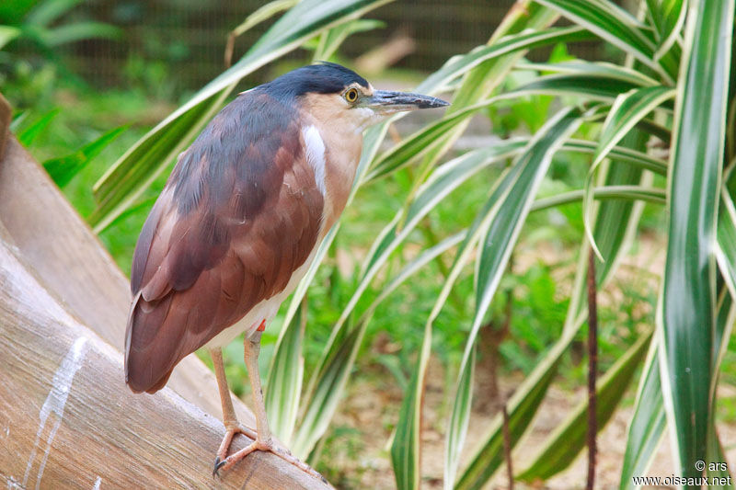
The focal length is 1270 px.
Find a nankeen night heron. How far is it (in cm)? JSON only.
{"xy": [247, 225], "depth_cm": 101.2}
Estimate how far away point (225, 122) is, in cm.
104.3
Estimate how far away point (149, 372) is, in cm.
97.1
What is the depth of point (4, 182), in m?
1.266
